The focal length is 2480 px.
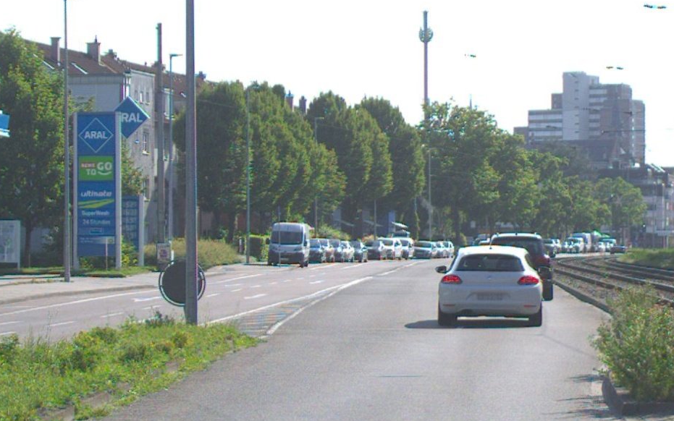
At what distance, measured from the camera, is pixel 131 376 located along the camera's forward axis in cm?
2291

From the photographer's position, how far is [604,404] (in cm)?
2191

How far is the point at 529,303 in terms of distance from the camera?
4157 cm

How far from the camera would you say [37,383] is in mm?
19907

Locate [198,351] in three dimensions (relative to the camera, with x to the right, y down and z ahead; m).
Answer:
(-1.55, 1.57, 27.77)

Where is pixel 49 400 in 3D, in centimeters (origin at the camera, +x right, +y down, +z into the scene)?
(-221, 145, 1901)

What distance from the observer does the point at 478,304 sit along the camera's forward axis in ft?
137

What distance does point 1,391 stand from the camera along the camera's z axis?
62.7 feet

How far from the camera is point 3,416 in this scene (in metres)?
17.4

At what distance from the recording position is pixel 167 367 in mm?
24663

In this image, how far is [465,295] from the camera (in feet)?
137
